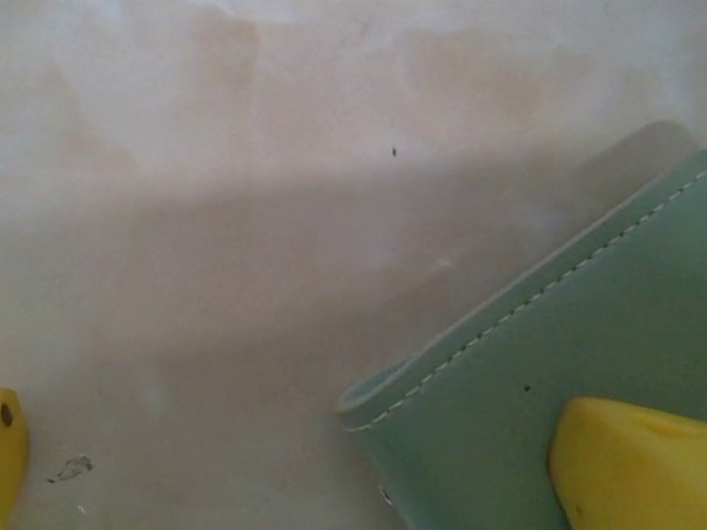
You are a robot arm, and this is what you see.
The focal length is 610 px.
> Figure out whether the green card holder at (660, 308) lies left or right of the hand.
right
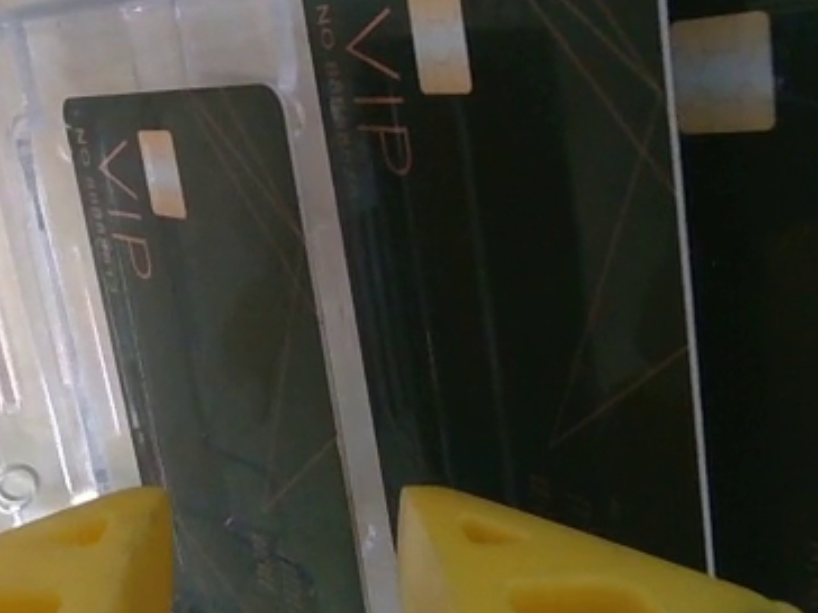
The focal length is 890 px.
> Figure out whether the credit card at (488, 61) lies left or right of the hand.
right
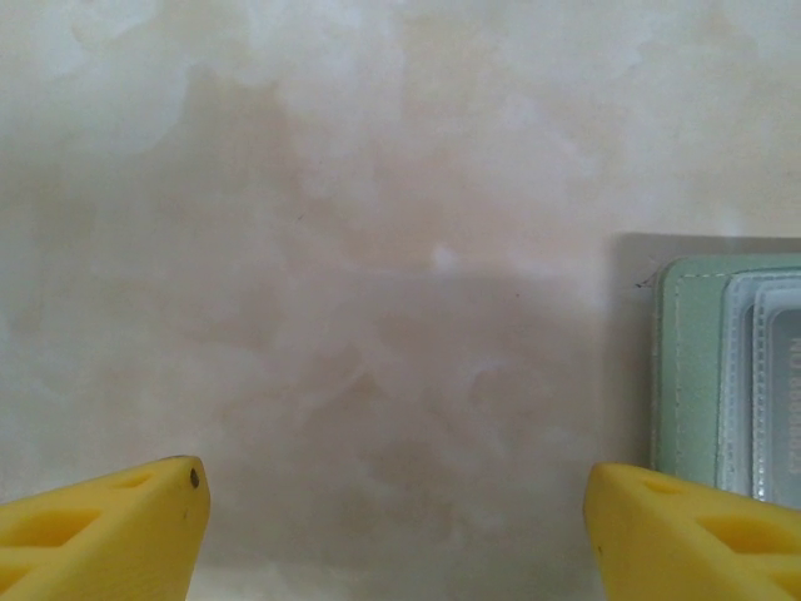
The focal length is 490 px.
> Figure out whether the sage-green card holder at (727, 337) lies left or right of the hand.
right
